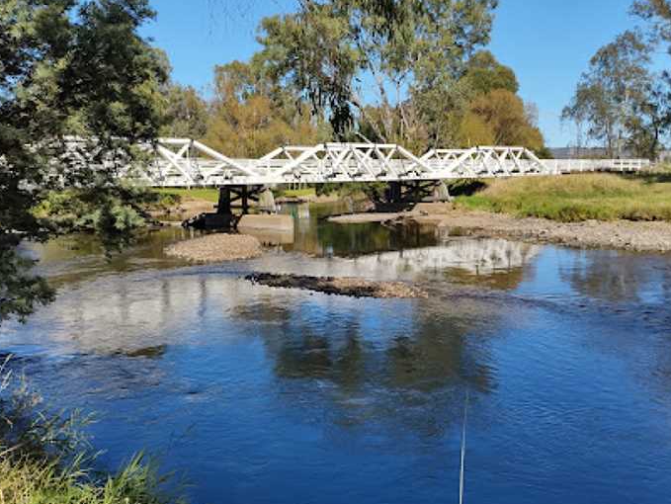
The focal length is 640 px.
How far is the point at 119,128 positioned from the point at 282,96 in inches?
1897

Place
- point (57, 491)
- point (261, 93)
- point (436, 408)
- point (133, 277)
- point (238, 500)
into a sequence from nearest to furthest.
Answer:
point (57, 491) < point (238, 500) < point (436, 408) < point (133, 277) < point (261, 93)

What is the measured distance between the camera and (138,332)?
51.0 ft

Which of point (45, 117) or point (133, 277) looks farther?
point (133, 277)

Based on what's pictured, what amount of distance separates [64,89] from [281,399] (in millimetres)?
5825

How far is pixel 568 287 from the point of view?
20871 millimetres

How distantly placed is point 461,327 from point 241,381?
614 cm

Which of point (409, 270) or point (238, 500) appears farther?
point (409, 270)

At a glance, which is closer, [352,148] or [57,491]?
[57,491]

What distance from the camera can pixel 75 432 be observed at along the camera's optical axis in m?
7.26

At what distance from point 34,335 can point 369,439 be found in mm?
9742

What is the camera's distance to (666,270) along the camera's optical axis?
2336 cm

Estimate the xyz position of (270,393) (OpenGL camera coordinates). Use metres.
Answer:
(-1.13, -2.46, -11.14)

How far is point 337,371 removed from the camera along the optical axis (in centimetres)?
1243

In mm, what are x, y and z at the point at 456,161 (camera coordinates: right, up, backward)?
(9434, 7072, -49897)

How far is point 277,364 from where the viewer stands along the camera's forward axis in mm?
12919

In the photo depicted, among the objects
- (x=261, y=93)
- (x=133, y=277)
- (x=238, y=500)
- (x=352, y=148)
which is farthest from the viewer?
(x=261, y=93)

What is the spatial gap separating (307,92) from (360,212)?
136 feet

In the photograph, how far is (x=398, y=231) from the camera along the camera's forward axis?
130ft

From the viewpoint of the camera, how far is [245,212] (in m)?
42.2

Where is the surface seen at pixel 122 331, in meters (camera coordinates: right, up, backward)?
(-5.18, -1.93, -15.65)

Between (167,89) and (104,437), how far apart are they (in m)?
60.5

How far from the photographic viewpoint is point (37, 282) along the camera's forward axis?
8.60 m
